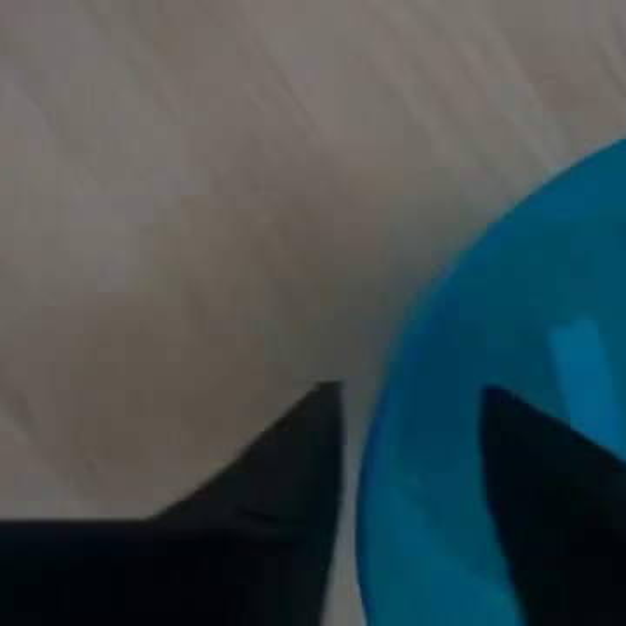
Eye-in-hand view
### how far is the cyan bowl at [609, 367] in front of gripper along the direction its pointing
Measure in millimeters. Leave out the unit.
23

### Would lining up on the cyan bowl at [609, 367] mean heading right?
Yes.

